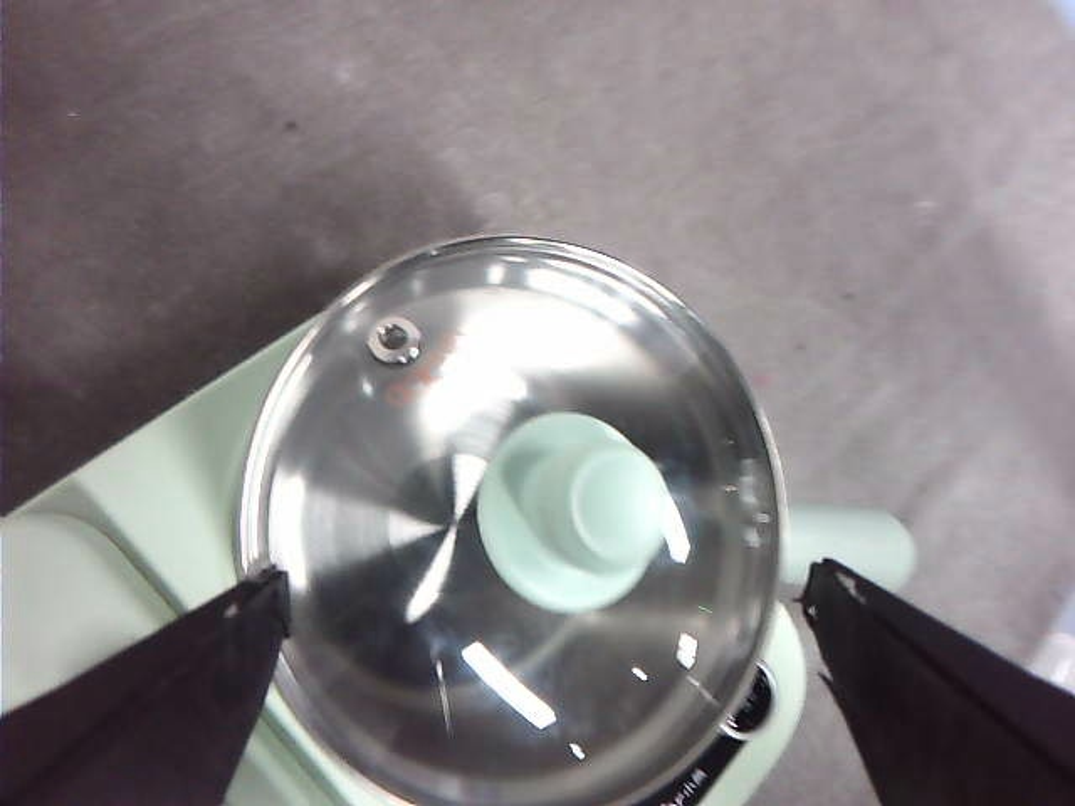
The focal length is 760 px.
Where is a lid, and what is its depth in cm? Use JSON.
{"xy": [513, 521], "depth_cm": 18.3}
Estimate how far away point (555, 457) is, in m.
0.18
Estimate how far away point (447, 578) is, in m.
0.19
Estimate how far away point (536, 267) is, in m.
0.21
